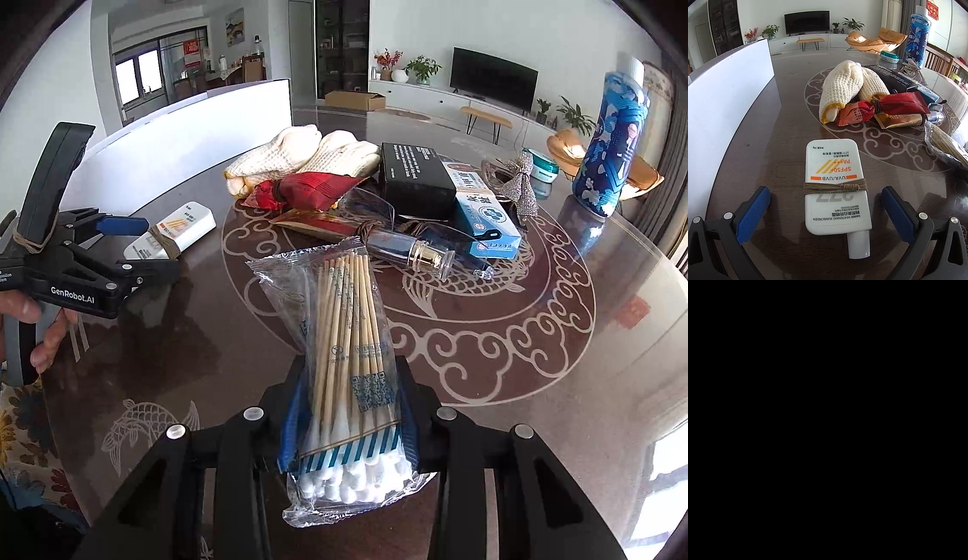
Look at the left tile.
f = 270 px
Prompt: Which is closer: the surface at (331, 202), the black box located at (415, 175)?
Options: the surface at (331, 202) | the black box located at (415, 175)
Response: the surface at (331, 202)

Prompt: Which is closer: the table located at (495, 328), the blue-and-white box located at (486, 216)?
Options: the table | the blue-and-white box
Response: the table

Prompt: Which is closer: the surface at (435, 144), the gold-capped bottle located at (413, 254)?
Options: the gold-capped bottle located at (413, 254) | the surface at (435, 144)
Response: the gold-capped bottle located at (413, 254)

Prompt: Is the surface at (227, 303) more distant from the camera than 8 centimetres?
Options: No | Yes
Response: Yes

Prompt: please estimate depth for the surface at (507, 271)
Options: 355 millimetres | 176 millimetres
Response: 176 millimetres

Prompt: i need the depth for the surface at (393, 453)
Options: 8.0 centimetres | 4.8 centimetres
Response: 8.0 centimetres

